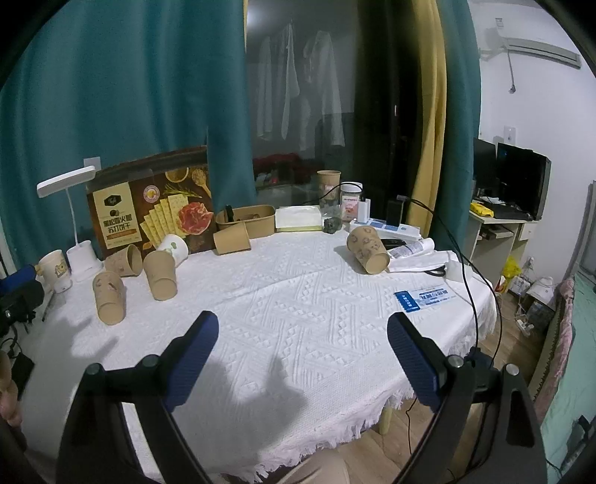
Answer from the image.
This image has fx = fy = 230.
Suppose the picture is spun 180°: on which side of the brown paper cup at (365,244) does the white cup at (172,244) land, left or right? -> right
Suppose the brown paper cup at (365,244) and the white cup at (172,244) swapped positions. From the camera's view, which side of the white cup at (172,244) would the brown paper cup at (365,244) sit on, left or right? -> left
